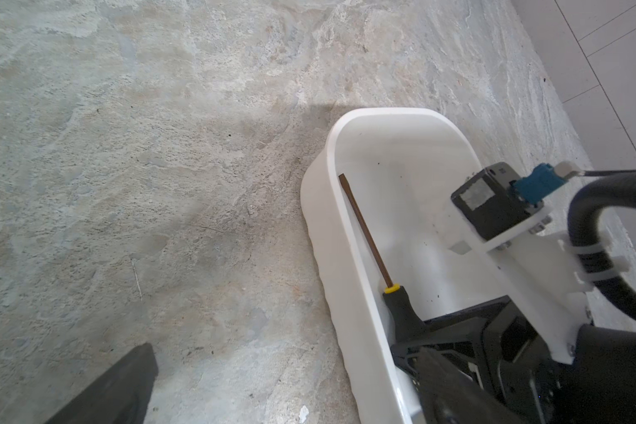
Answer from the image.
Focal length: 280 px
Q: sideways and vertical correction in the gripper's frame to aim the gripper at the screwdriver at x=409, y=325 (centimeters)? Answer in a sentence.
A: To center the screwdriver at x=409, y=325 on the tool axis, the gripper moves 8.9 cm to the right and 10.0 cm down.
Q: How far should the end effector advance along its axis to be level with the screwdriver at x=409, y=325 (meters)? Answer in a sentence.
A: The forward distance from the fingertips along the gripper's pointing direction to the screwdriver at x=409, y=325 is 0.084 m.
